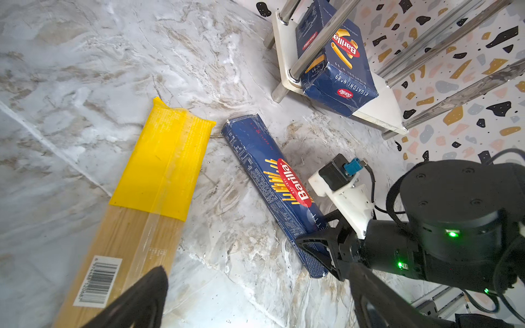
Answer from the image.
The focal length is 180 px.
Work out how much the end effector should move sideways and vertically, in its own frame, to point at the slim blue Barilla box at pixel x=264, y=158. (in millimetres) 7 mm right and 26 mm down
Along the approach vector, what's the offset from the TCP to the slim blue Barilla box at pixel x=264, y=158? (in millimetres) roughly 201 mm
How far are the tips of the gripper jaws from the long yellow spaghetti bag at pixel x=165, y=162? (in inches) roughly 7.4 in
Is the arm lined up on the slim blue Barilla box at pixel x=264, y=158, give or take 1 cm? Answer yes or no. no
